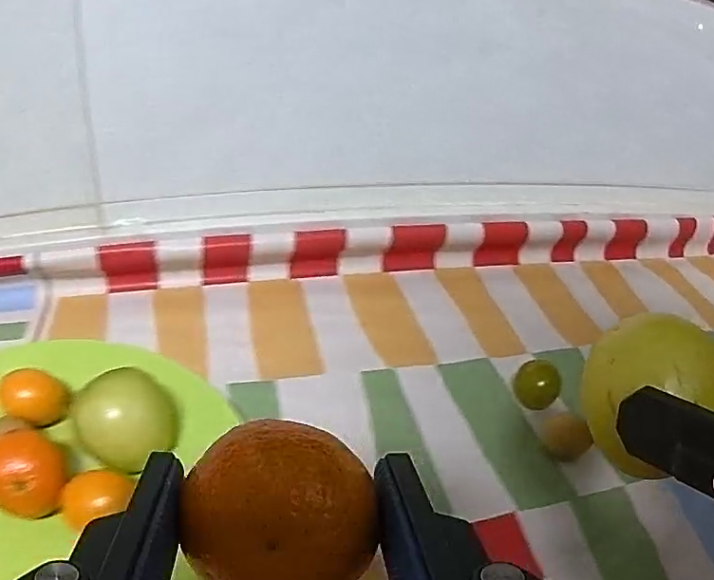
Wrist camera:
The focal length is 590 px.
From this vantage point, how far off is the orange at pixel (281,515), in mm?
97 millimeters
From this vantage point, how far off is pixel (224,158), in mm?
390 millimeters
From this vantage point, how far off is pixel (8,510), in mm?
207 millimeters
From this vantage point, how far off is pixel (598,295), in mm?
442 millimeters
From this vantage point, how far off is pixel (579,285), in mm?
454 millimeters
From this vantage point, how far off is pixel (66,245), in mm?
369 millimeters
